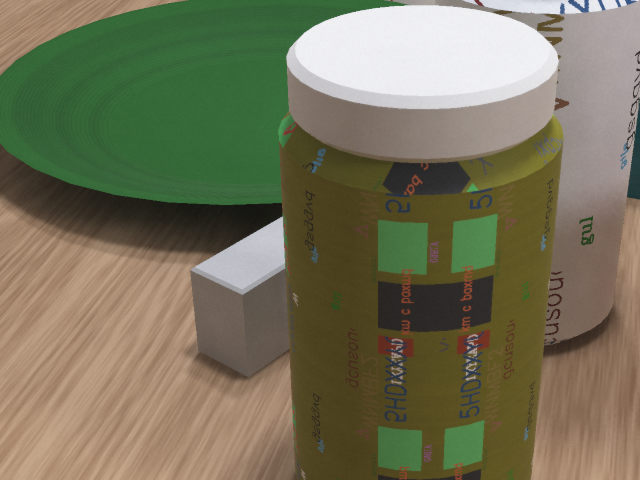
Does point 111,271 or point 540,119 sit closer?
point 540,119

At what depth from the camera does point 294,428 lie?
29.1 cm

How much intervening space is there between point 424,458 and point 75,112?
30.5 cm

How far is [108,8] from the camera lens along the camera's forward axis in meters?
0.668

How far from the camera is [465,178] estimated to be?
8.95 inches

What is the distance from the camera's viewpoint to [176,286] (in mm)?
396

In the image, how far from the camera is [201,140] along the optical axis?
493 mm

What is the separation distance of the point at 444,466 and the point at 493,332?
0.125 feet

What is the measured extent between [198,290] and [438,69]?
0.461 ft

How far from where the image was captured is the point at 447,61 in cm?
23.5

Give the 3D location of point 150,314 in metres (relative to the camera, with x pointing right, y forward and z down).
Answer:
(-0.059, 0.381, 0.026)

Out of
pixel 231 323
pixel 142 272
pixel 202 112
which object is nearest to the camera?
pixel 231 323

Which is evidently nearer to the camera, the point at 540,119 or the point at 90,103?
the point at 540,119

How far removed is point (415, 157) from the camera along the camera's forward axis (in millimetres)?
225

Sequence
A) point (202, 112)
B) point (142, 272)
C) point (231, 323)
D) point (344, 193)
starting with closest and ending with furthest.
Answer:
point (344, 193), point (231, 323), point (142, 272), point (202, 112)

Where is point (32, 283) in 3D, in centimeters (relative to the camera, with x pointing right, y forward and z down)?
(-10.5, 40.0, 1.6)

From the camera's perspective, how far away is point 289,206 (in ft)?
0.823

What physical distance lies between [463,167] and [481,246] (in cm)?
1.8

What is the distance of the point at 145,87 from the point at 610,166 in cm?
28.6

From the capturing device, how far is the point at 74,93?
525mm

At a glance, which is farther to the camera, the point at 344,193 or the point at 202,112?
the point at 202,112

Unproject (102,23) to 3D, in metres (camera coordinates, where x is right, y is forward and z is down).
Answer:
(-0.114, 0.577, -0.114)

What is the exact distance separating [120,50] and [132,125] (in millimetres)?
74
